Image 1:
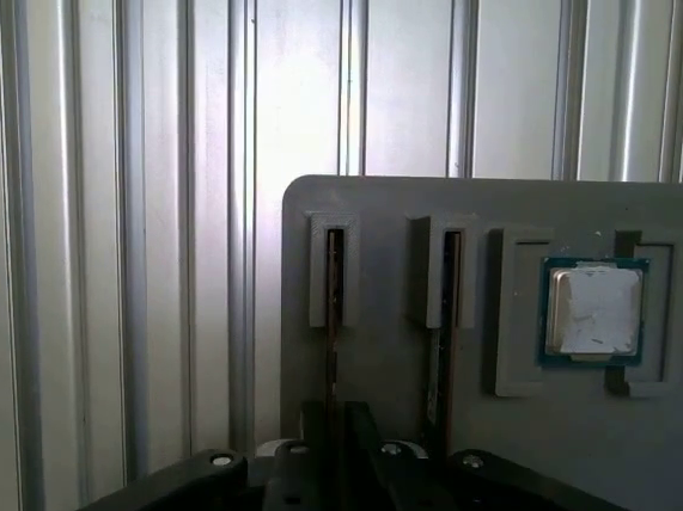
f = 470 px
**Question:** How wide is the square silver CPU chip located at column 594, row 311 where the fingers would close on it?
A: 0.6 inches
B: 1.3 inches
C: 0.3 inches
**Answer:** B

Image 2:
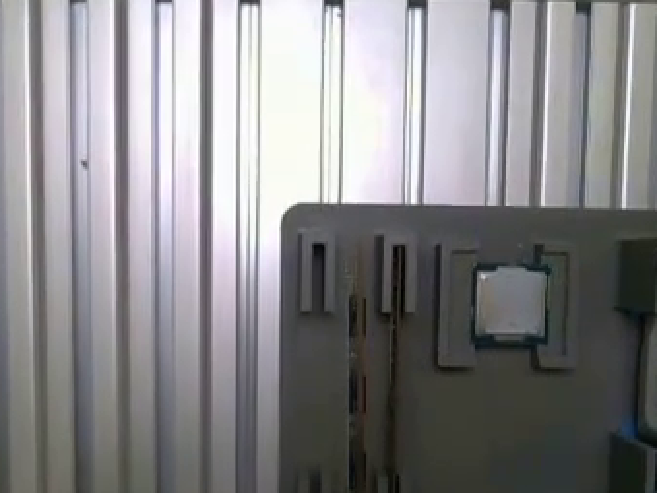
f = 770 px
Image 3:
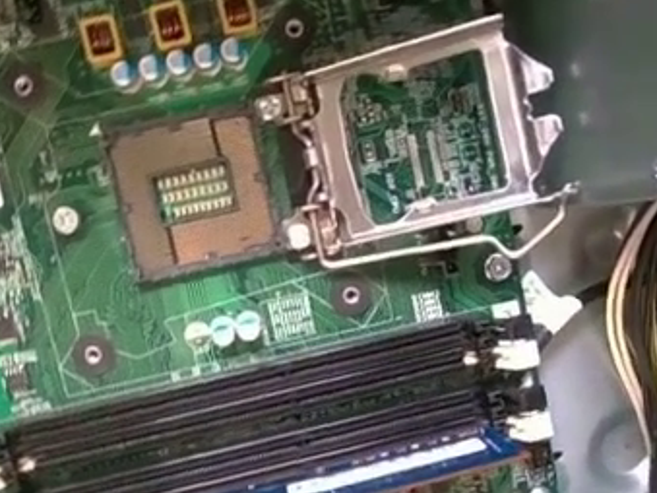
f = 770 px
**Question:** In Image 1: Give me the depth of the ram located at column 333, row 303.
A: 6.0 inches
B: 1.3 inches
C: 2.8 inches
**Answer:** A

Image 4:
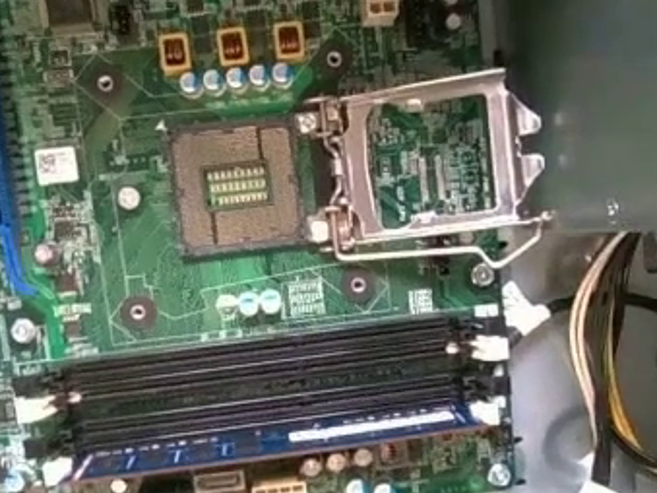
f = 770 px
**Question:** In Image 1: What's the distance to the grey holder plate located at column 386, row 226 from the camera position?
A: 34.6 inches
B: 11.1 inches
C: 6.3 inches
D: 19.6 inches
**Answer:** C

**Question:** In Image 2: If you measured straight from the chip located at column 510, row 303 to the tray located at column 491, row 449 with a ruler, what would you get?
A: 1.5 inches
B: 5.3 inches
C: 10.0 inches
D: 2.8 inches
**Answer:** D

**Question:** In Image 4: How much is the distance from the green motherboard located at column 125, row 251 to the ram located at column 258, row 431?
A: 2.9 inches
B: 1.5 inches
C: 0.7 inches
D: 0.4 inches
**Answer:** A

